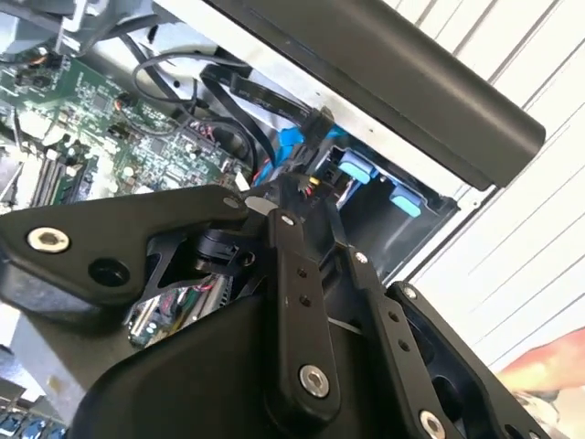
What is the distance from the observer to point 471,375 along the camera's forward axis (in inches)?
3.59

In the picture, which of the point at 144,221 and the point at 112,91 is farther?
the point at 112,91

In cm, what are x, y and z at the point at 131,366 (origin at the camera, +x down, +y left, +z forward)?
(2.5, 2.7, 6.1)

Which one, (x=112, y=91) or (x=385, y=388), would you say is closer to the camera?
(x=385, y=388)

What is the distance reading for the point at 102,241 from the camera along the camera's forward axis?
7.5 cm

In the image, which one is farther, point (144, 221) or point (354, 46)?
point (354, 46)

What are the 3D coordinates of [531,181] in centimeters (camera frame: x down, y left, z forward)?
(-3.3, -21.9, 32.8)

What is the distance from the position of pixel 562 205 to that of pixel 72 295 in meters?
0.399

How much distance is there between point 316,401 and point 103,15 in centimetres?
20.2

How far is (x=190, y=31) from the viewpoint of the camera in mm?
209

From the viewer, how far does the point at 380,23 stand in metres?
0.144

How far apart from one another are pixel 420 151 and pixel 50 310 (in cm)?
14.7

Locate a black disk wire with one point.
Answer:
[322, 123]

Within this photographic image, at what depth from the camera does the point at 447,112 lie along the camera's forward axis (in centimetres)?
15.3

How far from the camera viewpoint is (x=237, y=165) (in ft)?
1.079

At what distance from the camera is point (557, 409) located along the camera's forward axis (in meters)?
0.783

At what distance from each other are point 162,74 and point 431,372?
306 millimetres

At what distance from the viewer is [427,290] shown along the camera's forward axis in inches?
15.45
